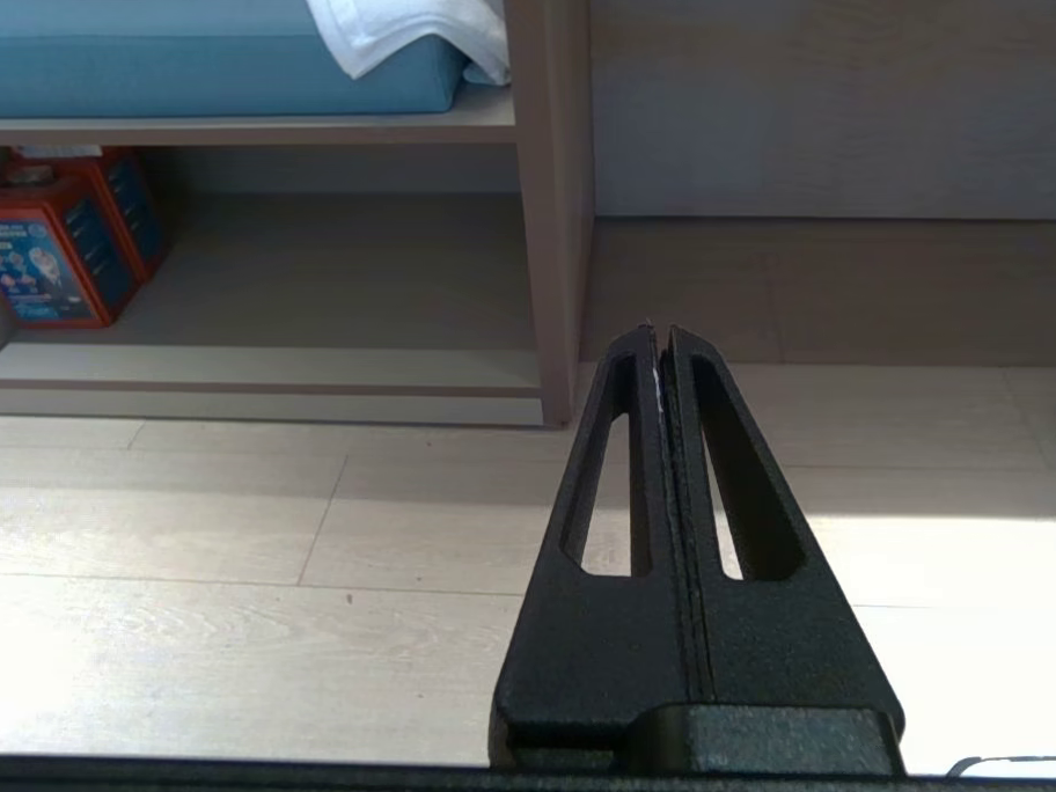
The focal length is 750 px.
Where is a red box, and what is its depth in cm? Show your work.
Pixel: (37, 232)
Edges: (14, 186), (79, 327)
Apparent span = √((79 − 14)² + (327 − 186)²) = 155 px
Actual span ≈ 19.8 cm
Distance from the camera = focal length × actual span / apparent span = 750 × 19.8 / 155 = 95.8 cm
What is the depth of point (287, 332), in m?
1.05
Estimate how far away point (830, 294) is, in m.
1.20
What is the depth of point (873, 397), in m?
1.04
